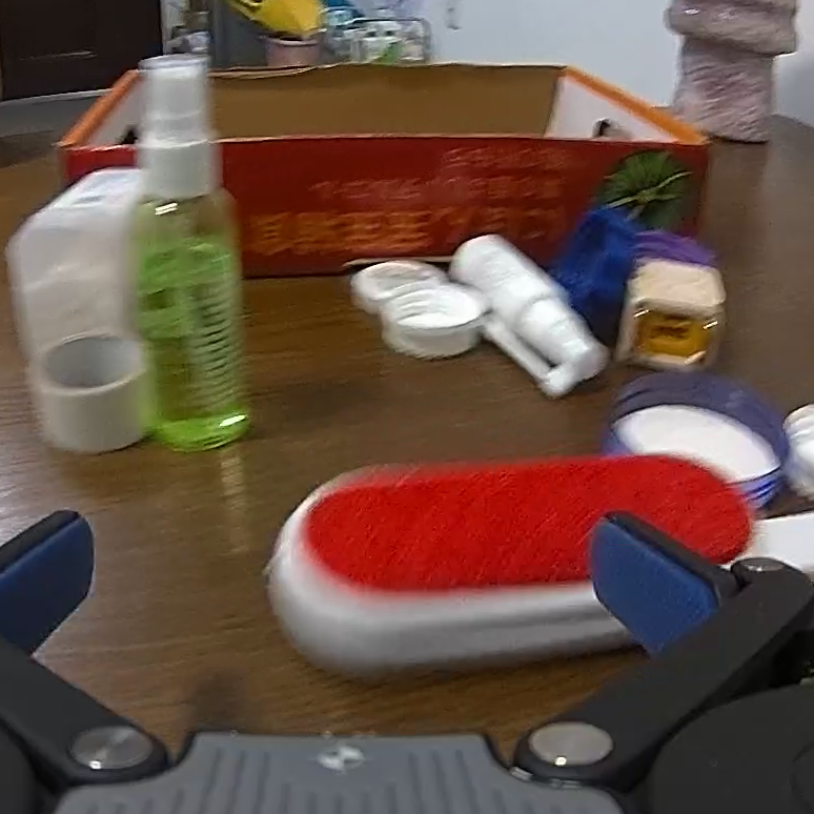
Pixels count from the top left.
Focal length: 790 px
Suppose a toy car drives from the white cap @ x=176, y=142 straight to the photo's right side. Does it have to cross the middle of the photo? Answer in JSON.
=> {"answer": "yes"}
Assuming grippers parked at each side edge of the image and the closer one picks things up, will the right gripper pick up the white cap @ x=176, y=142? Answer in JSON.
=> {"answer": "no"}
